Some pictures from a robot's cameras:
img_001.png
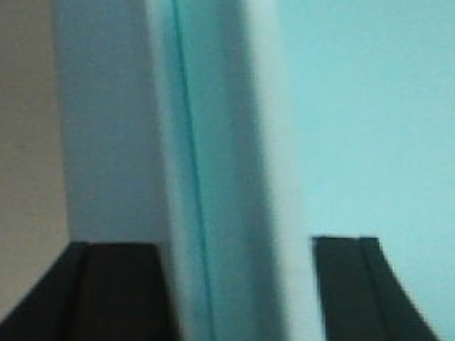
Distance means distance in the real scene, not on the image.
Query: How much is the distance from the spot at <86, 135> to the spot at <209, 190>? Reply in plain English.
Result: The estimated distance from the spot at <209, 190> to the spot at <86, 135> is 0.066 m.
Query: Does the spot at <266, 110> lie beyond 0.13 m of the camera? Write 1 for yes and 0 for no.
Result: 0
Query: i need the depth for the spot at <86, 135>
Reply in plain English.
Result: Relative to the camera, the spot at <86, 135> sits at a depth of 0.156 m.
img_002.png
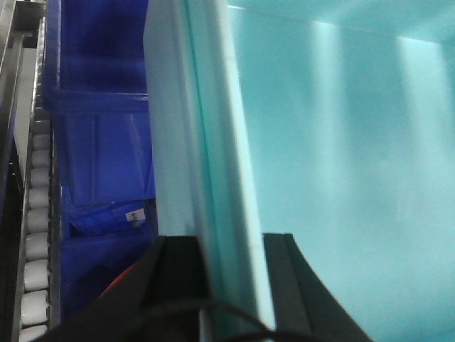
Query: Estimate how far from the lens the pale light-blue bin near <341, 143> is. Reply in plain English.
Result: Relative to the camera, the pale light-blue bin near <341, 143> sits at a depth of 0.233 m.
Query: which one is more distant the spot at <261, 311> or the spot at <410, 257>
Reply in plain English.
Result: In terms of distance to the camera, between the spot at <261, 311> and the spot at <410, 257> the larger belongs to the spot at <410, 257>.
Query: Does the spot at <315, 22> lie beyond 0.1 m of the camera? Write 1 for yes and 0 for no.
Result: 1
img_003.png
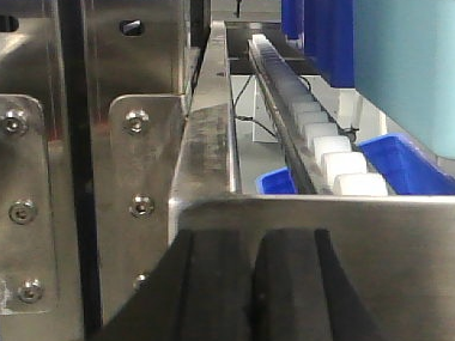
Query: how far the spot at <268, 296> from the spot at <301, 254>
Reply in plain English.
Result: A straight line from the spot at <268, 296> to the spot at <301, 254> would be 0.013 m long.
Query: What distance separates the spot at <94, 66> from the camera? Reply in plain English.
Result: The z-distance from the camera to the spot at <94, 66> is 0.289 m.
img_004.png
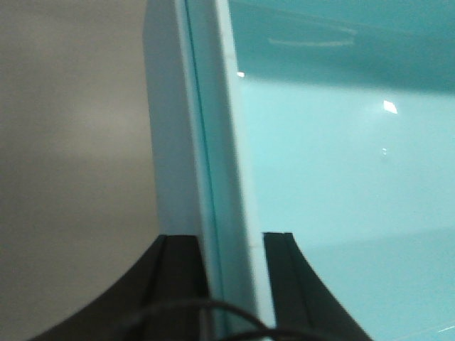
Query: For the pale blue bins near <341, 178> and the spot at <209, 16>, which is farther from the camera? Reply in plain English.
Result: Between the pale blue bins near <341, 178> and the spot at <209, 16>, the more distant from the lens is the pale blue bins near <341, 178>.
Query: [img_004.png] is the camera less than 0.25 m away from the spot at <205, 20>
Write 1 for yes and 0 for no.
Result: 1
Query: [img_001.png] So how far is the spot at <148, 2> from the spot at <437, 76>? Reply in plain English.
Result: The straight-line distance between the spot at <148, 2> and the spot at <437, 76> is 0.120 m.
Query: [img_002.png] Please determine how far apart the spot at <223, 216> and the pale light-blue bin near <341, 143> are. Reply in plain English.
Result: The vector from the spot at <223, 216> to the pale light-blue bin near <341, 143> has a length of 0.158 m.
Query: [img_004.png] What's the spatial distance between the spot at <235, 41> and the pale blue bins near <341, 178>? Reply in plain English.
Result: Measured in 3D, the distance from the spot at <235, 41> to the pale blue bins near <341, 178> is 0.103 m.
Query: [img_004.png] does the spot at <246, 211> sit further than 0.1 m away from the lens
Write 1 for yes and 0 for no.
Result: 0
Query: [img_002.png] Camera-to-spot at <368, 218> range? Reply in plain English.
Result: From the lens, the spot at <368, 218> is about 0.229 m away.
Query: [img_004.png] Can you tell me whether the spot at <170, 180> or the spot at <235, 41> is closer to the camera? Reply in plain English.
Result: Out of the spot at <170, 180> and the spot at <235, 41>, closest to the camera is the spot at <170, 180>.
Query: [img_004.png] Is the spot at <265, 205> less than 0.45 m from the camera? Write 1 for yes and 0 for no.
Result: 1
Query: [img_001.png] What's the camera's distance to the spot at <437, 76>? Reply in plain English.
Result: The camera is separated from the spot at <437, 76> by 0.208 m.
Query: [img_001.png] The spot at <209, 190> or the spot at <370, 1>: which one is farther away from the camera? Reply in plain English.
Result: Of the spot at <209, 190> and the spot at <370, 1>, the more remote from the camera is the spot at <370, 1>.
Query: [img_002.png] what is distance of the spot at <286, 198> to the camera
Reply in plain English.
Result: The spot at <286, 198> sits 0.213 m from the camera.
